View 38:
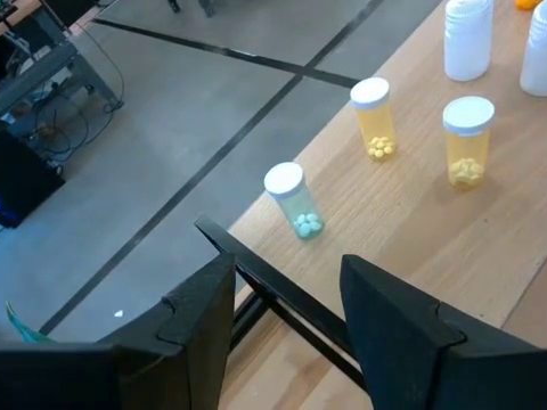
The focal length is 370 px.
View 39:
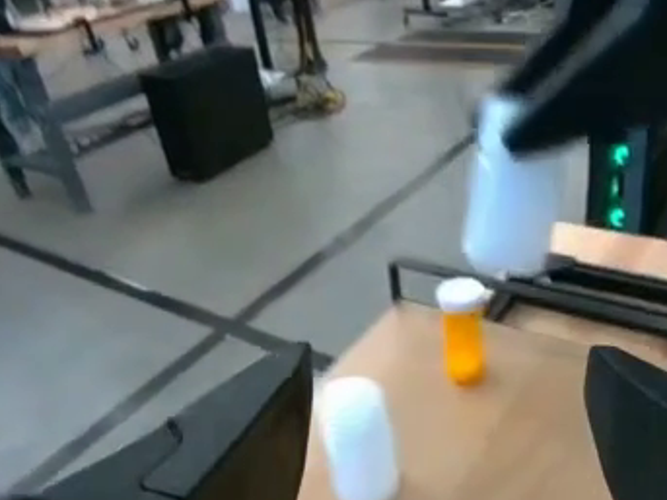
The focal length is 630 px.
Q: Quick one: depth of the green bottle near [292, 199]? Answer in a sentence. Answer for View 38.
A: The depth is 0.242 meters.
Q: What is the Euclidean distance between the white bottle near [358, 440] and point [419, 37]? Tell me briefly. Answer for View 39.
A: Best guess: 5.462 meters.
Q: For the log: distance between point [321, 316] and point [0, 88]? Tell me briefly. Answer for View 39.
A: 2.382 meters
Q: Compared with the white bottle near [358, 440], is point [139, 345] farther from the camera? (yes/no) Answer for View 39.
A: Yes.
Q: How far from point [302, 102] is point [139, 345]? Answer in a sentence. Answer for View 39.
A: I get 2.394 meters.
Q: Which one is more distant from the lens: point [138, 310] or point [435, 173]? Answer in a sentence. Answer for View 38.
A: That would be point [138, 310].
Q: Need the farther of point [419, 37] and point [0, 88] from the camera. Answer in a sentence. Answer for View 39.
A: That would be point [419, 37].
